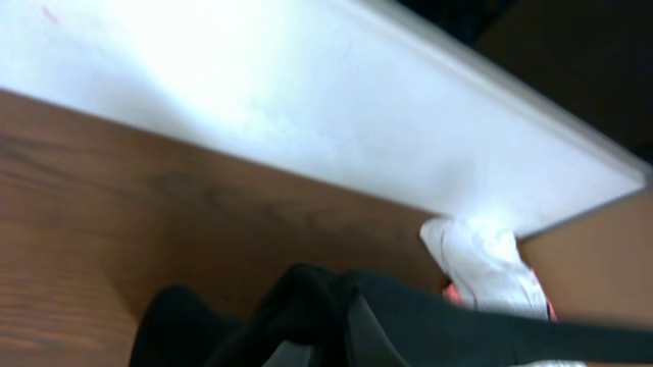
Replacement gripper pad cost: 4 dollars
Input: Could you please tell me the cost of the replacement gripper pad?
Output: 4 dollars
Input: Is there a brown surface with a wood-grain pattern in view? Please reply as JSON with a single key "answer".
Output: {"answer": "yes"}
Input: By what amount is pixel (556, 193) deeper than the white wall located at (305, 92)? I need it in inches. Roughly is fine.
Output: 13in
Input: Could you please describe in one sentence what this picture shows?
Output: A blurry, tilted close-up shows a brown wood-grain surface beside a broad white panel, with dark gripper parts at the bottom and a crumpled white cloth-like item with some red on the right.
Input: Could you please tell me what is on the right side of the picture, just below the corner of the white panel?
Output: It is a crumpled white, cloth-like item with a bit of red at its edges.
